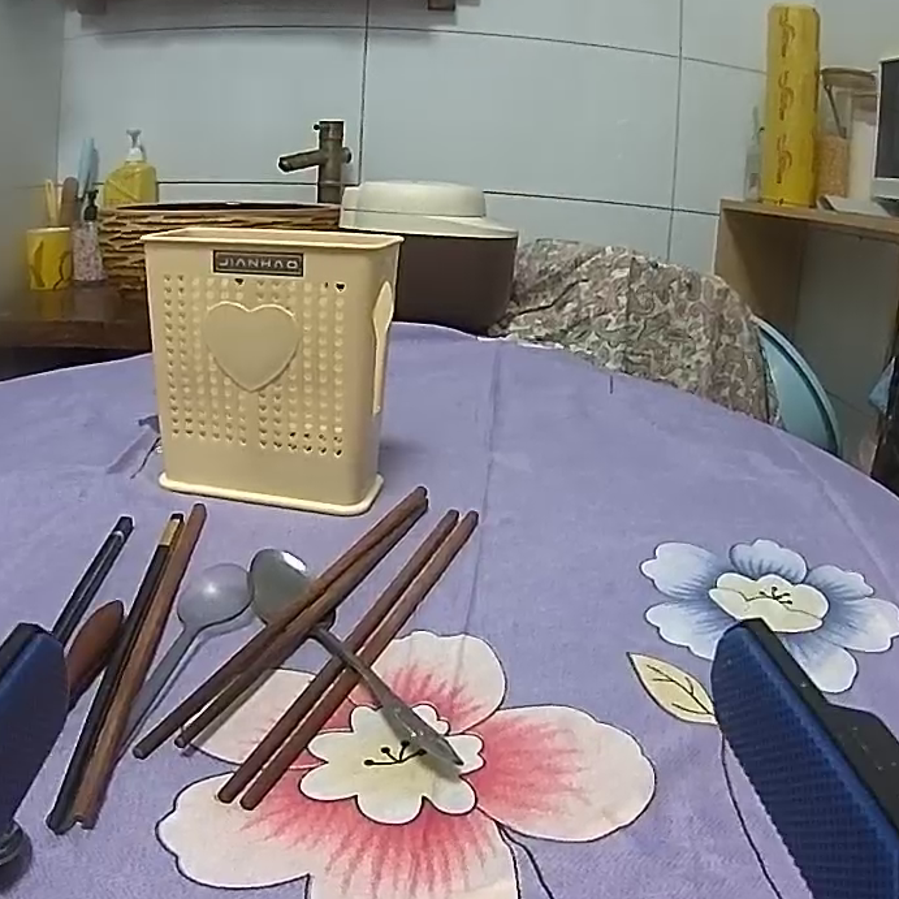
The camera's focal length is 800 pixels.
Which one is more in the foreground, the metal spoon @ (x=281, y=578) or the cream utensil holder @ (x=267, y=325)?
the metal spoon

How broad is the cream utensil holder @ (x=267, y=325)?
5.3 inches

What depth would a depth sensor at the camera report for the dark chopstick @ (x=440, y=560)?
15.7 inches

